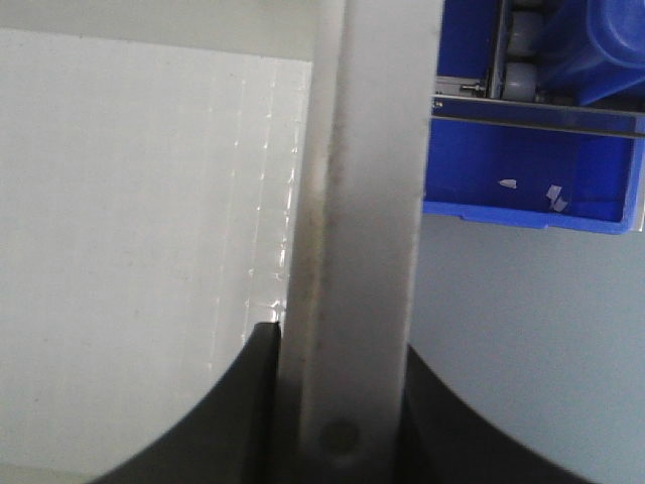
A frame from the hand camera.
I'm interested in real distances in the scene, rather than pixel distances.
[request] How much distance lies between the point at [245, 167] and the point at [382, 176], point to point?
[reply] around 22.6 cm
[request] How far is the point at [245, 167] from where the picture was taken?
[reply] around 29.3 cm
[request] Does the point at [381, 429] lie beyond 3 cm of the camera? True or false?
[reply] true
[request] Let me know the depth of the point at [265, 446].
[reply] around 8.2 cm
